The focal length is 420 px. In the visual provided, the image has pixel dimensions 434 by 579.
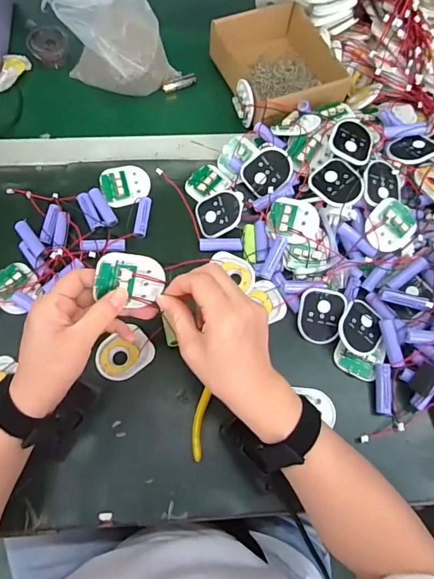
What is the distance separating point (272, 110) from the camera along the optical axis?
1.718ft

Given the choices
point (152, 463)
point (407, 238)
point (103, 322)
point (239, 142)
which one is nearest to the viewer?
point (103, 322)

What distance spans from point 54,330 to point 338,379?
0.935 feet

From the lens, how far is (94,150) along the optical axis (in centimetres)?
52.3

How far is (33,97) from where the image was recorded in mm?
602

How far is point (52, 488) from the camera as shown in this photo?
39.6 cm

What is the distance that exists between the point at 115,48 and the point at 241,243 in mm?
272

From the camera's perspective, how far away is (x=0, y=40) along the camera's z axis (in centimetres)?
57.7

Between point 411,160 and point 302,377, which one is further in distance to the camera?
point 411,160

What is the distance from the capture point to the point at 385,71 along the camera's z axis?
53.9 centimetres

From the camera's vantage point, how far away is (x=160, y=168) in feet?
1.698

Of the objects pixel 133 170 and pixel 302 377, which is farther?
pixel 133 170

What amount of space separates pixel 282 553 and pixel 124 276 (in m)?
0.416

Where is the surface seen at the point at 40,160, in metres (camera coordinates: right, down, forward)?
(-0.220, -0.161, 0.526)

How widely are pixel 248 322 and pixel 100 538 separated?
16.51 inches

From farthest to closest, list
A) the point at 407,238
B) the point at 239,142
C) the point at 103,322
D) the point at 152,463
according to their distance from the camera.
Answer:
the point at 239,142
the point at 407,238
the point at 152,463
the point at 103,322

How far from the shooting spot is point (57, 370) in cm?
32.7

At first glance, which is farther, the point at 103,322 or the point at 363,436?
the point at 363,436

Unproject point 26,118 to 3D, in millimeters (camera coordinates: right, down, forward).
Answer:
(-278, -250, 613)

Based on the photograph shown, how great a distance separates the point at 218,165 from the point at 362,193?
178 mm

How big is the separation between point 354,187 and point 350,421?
0.808 ft

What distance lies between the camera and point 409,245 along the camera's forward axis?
0.475 m

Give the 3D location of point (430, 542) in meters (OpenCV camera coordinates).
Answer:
(0.179, 0.212, 0.361)
